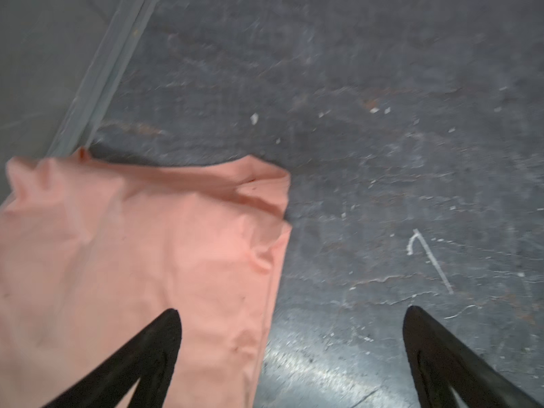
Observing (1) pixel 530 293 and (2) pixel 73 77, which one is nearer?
(1) pixel 530 293

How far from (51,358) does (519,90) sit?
0.513 metres

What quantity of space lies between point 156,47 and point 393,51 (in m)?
0.262

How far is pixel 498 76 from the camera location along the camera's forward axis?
0.748 feet

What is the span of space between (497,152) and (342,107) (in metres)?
0.175

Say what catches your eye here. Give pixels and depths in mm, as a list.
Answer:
- dark grey veined stone tabletop (425,141): 230 mm

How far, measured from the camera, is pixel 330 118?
9.39 inches

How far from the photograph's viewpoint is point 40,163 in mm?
214

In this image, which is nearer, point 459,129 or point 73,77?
point 459,129

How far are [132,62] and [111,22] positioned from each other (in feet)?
0.371

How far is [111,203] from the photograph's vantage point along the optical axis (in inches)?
8.32

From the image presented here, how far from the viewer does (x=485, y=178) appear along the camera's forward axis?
0.733ft

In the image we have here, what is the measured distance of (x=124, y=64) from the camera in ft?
0.855

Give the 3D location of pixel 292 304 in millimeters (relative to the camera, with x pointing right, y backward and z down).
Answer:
(22, -230, 93)

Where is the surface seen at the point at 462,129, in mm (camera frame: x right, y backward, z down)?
(208, -228, -76)

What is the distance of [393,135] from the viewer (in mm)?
233

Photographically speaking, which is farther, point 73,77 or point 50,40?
point 73,77

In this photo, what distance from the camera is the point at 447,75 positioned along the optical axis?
0.232m
